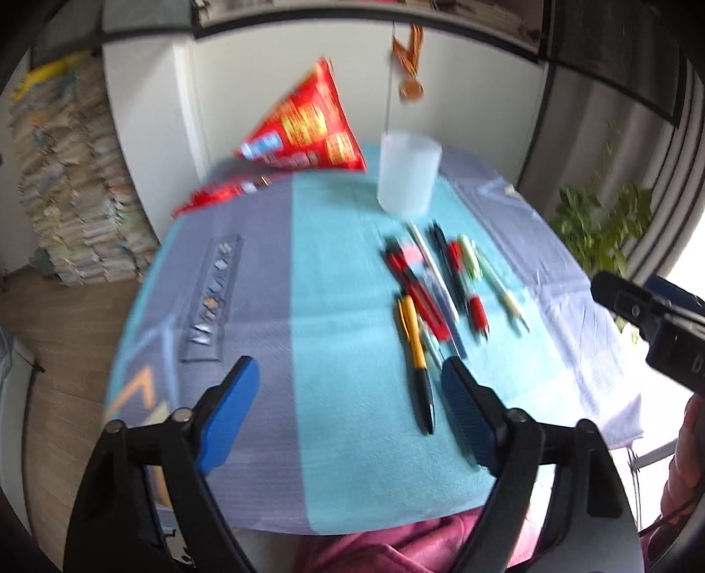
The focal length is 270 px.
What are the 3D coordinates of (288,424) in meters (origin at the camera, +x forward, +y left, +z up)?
(0.170, 0.046, -0.097)

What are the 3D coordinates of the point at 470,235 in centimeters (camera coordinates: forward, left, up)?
(32.3, -15.1, 6.7)

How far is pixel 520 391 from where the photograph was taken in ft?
0.61

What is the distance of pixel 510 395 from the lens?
0.18m

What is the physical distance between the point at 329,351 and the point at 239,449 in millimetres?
105

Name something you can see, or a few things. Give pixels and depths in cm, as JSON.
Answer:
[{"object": "pens", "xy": [435, 291], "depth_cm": 25.1}, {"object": "cup", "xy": [407, 175], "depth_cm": 29.7}]

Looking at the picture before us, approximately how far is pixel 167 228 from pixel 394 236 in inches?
31.40

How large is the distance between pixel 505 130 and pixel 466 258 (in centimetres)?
73.6

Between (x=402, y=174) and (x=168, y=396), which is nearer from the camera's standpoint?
(x=168, y=396)

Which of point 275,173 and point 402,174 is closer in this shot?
point 402,174

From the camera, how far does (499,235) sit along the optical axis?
32.8 centimetres

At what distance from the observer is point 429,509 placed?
13.1cm

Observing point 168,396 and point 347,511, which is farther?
point 168,396

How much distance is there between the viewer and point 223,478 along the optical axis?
137mm

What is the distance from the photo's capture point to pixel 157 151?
52.7cm

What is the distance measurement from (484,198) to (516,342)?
272mm

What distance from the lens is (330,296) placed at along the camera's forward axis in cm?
24.9

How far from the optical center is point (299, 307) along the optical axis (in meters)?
0.24
